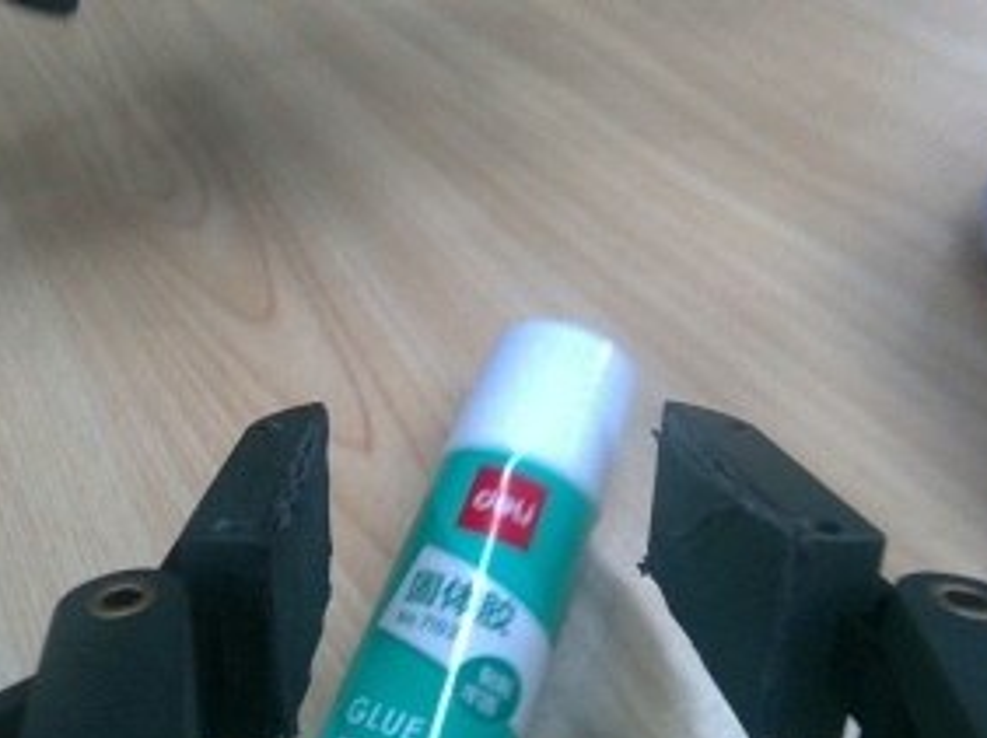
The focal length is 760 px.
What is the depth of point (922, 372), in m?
0.139
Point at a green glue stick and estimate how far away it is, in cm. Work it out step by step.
Pixel: (460, 613)
Endpoints: (396, 567), (557, 636)
Size in the image = sqrt((557 - 396)**2 + (636 - 567)**2) = 175 px
Real size ~ 2.4 cm
Distance from the camera = focal length * real size / size in the image = 760 * 2.4 / 175 = 10.4 cm
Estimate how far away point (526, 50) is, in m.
0.208
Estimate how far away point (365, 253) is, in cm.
16.8
